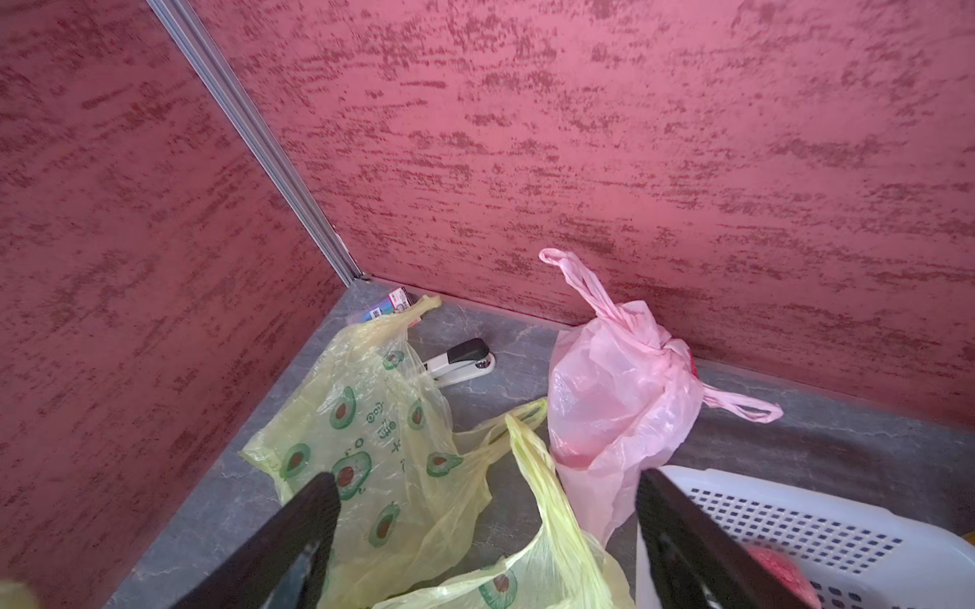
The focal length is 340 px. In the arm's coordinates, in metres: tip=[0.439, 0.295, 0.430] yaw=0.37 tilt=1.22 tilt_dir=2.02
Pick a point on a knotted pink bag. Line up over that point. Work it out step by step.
Knotted pink bag: pixel (612, 400)
Where the gripper would land: (564, 603)
Offset right in the image ≈ 0.085 m
Offset up in the image ≈ 0.156 m
Image right, in the arm's axes = (cos(yaw), sin(yaw)) = (cos(0.37), sin(0.37)) = (0.932, 0.362)
Image up, in the arm's axes = (-sin(yaw), cos(yaw)) = (-0.362, 0.932)
Move = offset right × image right + offset up × image up = 0.085 × (0.932, 0.362) + 0.156 × (-0.362, 0.932) = (0.023, 0.176) m
New position = tip + move = (0.439, 0.295) + (0.023, 0.176) = (0.462, 0.471) m
Distance to move = √(0.023² + 0.176²) = 0.177 m
Lined up already (within 0.02 m)? 0.177 ≥ 0.02, so no
